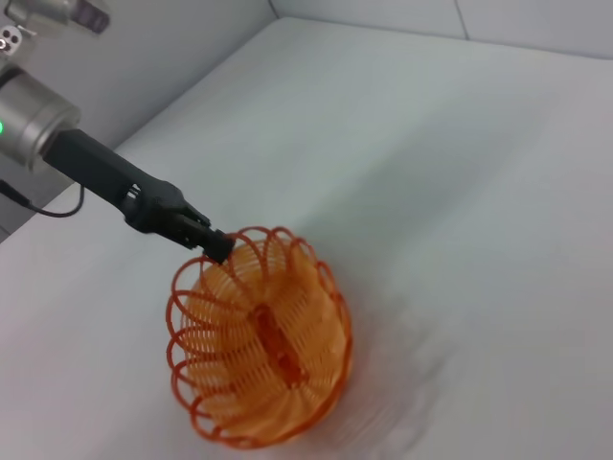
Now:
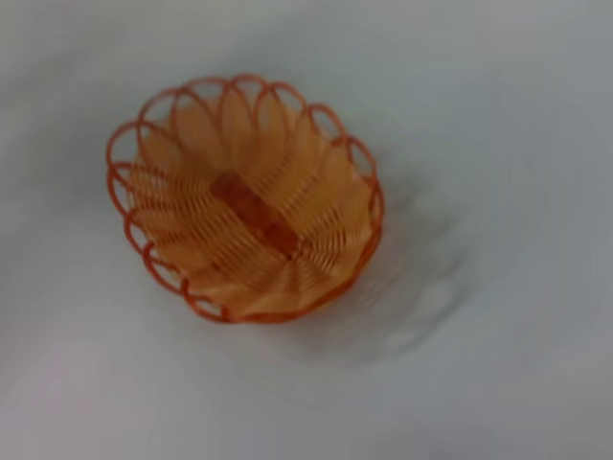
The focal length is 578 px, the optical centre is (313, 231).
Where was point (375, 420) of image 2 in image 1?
out of view
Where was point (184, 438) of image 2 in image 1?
out of view
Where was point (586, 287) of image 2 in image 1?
out of view
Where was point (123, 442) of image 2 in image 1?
out of view
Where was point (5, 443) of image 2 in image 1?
out of view
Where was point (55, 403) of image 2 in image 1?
out of view
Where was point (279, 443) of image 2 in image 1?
out of view
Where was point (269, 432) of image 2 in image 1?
out of view
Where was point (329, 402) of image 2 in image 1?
out of view
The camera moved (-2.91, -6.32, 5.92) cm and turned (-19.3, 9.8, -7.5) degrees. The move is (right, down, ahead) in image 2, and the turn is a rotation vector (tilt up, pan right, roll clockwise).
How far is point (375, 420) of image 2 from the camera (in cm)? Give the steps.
Match in image 1: out of view, so can't triangulate
Depth by eye ≈ 28.3 cm
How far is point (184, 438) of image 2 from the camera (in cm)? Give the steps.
Match in image 1: out of view, so can't triangulate
Depth by eye ≈ 29.2 cm
